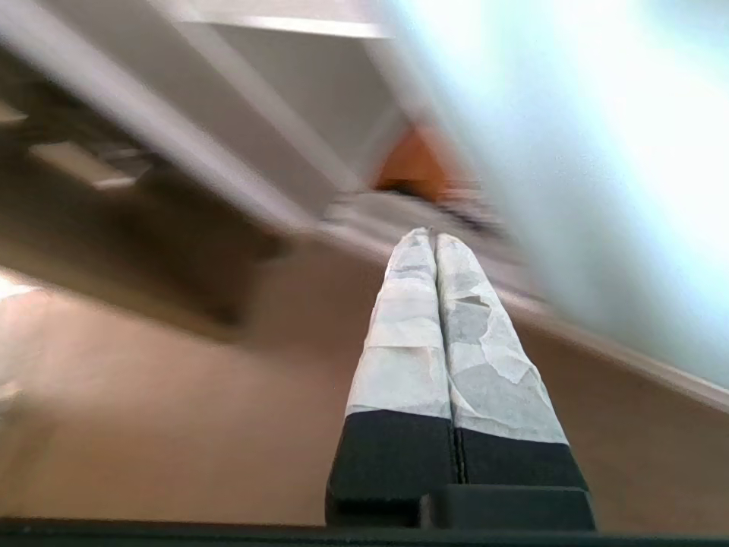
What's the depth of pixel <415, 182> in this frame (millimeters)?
812 mm
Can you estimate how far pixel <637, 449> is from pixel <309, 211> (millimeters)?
683 mm
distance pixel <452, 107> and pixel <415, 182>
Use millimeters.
474 mm
